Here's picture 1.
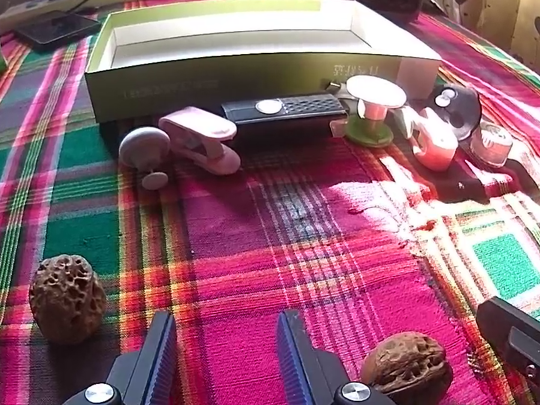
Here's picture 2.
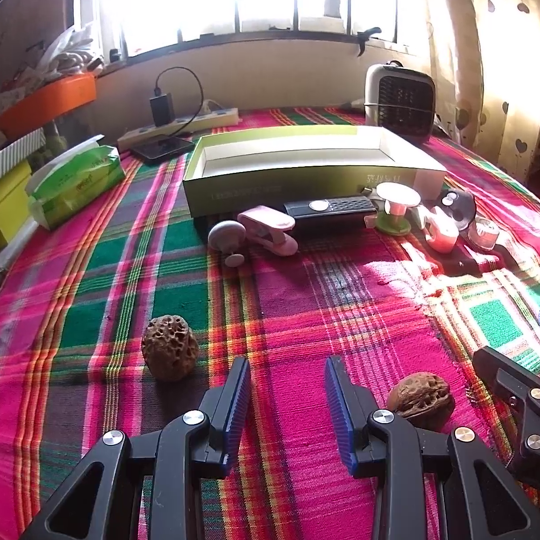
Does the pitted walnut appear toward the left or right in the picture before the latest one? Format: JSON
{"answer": "left"}
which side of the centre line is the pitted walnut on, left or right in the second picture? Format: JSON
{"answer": "left"}
